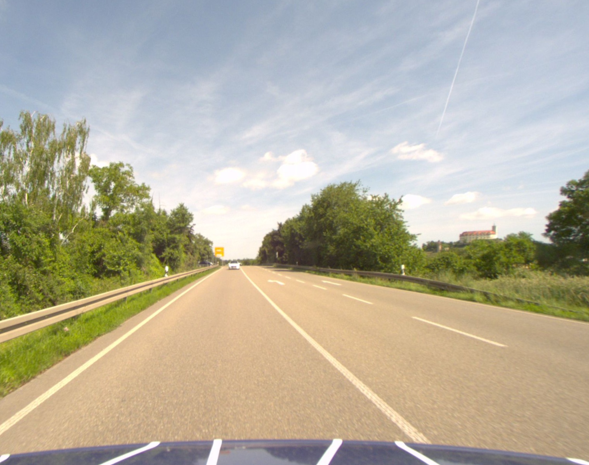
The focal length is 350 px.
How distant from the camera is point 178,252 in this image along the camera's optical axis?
40.2m

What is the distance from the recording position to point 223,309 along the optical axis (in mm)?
11559

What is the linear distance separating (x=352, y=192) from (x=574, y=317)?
3904 centimetres

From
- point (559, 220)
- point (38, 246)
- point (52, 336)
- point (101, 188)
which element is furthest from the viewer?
point (559, 220)

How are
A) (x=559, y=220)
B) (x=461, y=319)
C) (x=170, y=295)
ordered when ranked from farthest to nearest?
(x=559, y=220) → (x=170, y=295) → (x=461, y=319)

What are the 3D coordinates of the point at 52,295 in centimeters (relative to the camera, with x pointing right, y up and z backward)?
(-938, -239, -1198)

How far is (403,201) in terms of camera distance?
120 feet

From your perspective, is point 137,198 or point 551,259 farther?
point 551,259

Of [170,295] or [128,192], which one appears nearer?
[170,295]

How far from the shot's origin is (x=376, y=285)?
2349 centimetres

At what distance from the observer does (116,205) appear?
28987 mm

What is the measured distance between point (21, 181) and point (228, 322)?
714 inches

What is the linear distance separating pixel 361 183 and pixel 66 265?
44.6 m

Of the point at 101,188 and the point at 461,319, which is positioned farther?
the point at 101,188

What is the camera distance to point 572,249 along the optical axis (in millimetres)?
34997

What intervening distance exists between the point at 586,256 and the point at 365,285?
22.6 meters

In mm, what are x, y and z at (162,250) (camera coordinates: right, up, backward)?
(-16278, -2169, -41059)

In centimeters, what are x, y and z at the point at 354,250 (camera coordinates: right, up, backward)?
(539, -189, -3686)

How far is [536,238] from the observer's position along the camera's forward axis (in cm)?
3760

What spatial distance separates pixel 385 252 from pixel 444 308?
20.7 meters

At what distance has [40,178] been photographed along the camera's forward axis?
18.2 metres

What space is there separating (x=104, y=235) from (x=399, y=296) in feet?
71.2

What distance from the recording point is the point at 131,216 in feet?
93.5
